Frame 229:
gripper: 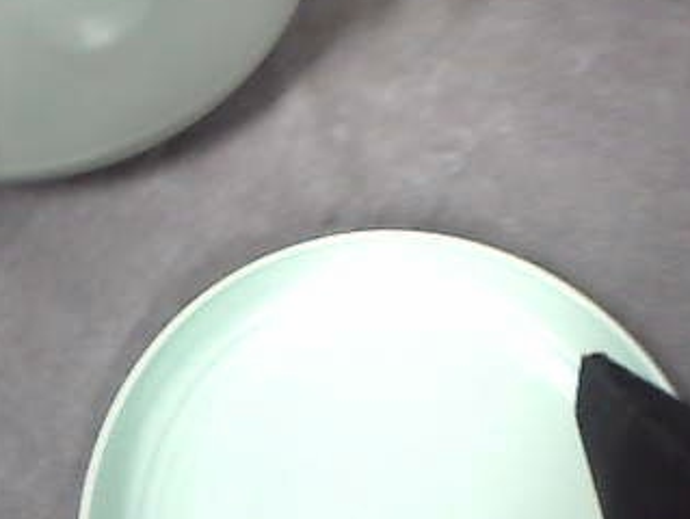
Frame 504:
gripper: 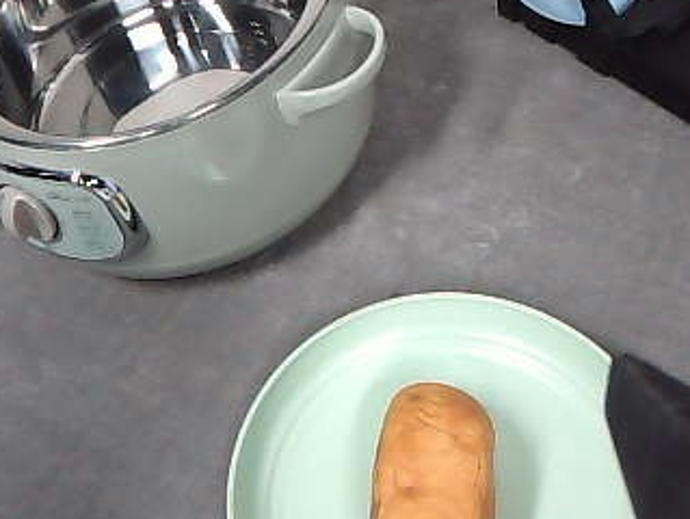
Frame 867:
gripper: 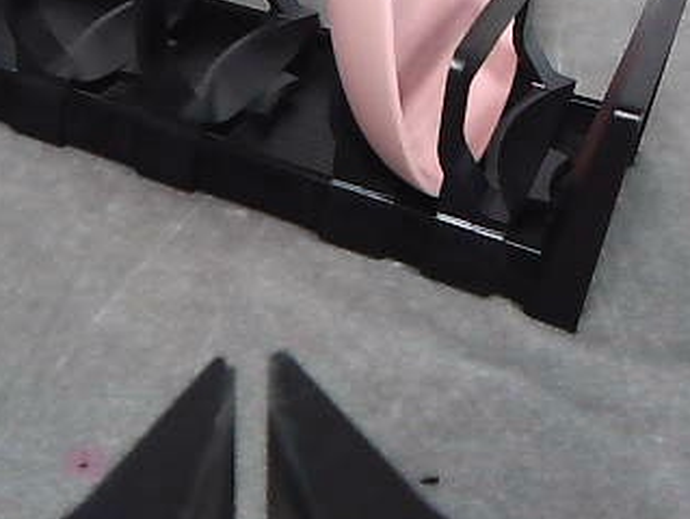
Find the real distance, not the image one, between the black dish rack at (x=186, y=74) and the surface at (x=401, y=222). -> Approximately 11.8 cm
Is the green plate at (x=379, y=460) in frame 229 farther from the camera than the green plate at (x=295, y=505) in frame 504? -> No
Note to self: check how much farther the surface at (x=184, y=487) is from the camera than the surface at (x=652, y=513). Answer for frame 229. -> Approximately 22.8 cm
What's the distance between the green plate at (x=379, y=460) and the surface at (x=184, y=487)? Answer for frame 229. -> Approximately 6.7 cm
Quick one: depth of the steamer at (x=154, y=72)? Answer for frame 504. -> Approximately 65.4 cm
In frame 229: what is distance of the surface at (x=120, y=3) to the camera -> Approximately 31.4 cm
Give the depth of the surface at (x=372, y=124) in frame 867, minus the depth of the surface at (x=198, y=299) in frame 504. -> -29.8 cm
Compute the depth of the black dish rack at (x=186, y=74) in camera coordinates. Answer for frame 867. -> Approximately 38.1 cm
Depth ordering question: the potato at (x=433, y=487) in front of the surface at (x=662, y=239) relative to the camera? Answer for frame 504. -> Yes
